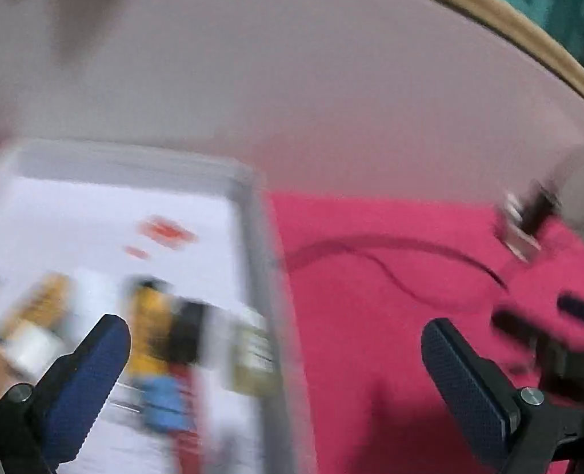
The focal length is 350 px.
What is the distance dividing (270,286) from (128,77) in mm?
217

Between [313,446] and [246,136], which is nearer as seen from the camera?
[313,446]

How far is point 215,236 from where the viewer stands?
30.5cm

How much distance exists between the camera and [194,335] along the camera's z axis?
0.19 metres

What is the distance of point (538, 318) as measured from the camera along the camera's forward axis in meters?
0.34

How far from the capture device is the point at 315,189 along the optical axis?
403 millimetres

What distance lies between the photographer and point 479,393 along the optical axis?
7.4 cm

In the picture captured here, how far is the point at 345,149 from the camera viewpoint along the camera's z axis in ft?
1.24

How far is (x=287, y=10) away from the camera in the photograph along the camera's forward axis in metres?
0.26

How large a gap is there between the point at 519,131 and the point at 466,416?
1.642ft

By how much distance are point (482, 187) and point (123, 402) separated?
1.734ft

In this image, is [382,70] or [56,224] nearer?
[56,224]

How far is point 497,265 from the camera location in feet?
1.31

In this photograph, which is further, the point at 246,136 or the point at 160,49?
the point at 246,136

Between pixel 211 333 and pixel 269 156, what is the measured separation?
0.654 ft

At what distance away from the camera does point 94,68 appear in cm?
24.6

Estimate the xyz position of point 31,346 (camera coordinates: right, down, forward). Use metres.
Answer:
(-0.146, 0.064, 0.153)

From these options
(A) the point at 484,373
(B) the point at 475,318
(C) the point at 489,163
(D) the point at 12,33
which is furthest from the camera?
(C) the point at 489,163

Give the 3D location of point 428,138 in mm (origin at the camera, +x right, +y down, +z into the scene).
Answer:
(168, -119, 397)

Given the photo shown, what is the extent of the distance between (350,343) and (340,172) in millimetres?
205

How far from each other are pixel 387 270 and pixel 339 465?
0.20 meters

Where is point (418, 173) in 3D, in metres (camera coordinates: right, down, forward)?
(0.164, -0.080, 0.431)

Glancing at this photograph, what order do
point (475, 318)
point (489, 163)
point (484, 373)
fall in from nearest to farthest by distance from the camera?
point (484, 373) < point (475, 318) < point (489, 163)
